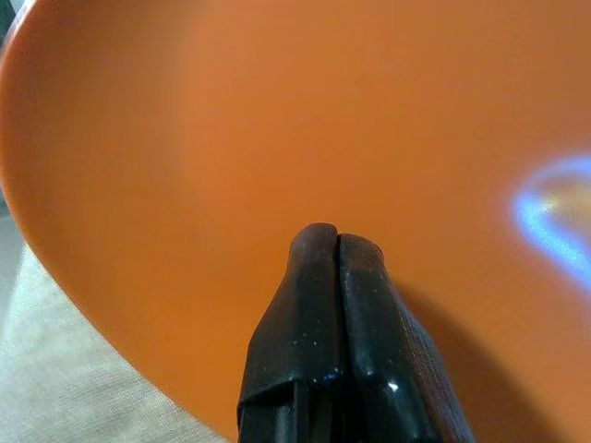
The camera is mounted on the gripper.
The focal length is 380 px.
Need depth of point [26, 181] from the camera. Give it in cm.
12 centimetres.
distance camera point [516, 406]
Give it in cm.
9 centimetres.
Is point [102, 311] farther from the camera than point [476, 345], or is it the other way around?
Point [102, 311].
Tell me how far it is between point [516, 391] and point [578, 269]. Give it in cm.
4 centimetres.
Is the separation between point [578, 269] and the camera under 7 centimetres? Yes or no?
No.
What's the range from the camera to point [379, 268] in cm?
8 centimetres.
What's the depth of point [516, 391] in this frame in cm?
9 centimetres.
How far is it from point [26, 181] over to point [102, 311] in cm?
5 centimetres.
